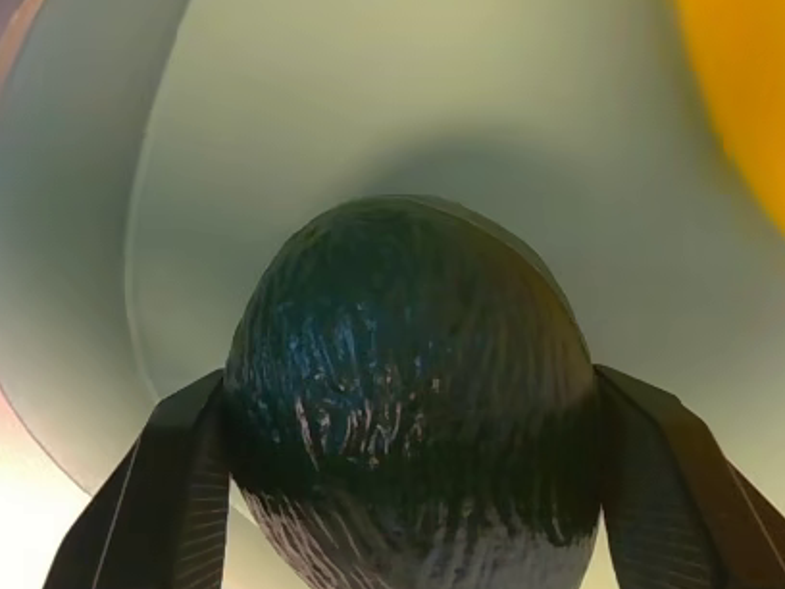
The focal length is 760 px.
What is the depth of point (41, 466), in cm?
16.7
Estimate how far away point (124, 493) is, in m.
0.093
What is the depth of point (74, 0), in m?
0.135
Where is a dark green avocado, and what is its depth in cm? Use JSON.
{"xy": [410, 391], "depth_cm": 9.9}
